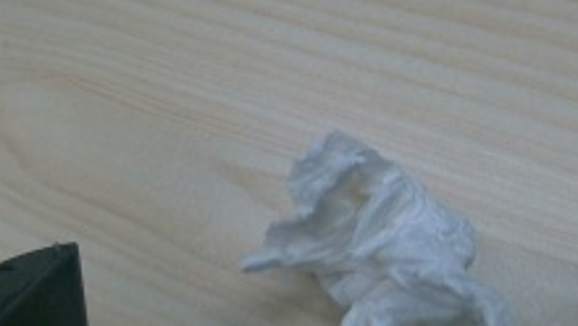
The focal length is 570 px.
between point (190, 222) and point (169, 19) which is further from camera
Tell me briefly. That's point (169, 19).
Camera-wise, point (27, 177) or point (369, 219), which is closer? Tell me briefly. Point (369, 219) is closer.
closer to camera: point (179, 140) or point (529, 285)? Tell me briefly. It's point (529, 285).
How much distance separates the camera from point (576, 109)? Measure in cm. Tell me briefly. 14.9 cm.
